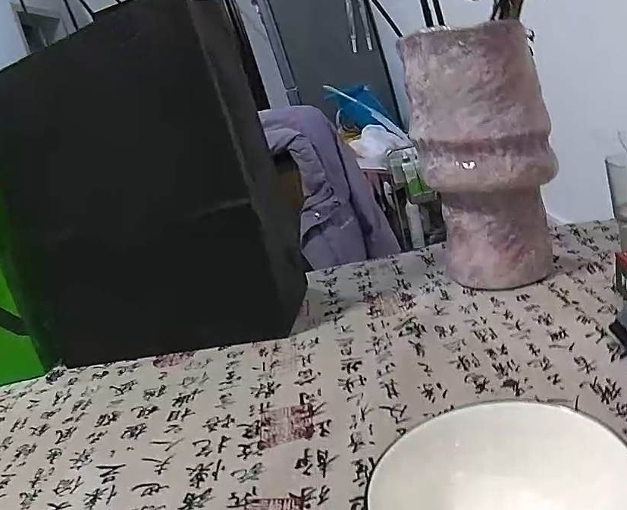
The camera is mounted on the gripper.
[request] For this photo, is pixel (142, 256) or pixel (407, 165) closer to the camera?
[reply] Pixel (142, 256).
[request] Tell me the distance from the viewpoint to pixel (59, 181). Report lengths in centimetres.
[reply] 50.8 centimetres.
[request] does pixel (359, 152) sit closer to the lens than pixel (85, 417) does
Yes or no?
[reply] No.
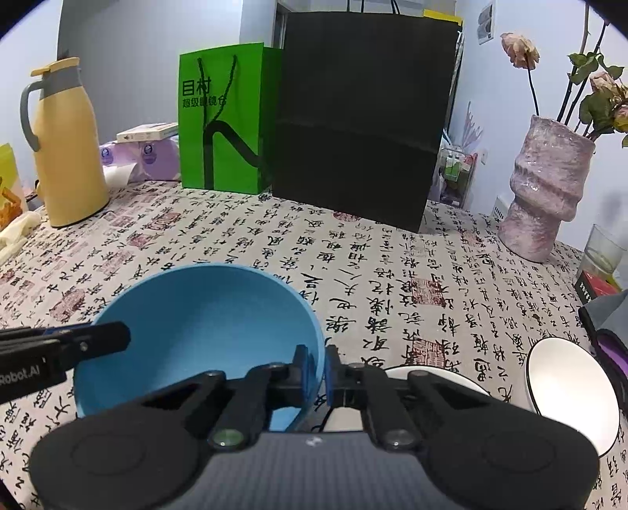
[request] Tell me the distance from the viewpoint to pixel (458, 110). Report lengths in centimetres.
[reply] 210.5 centimetres.
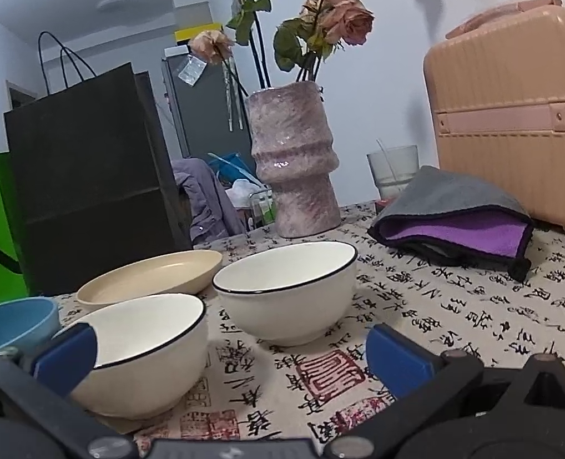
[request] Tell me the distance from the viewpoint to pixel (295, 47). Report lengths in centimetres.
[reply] 60.1 centimetres.
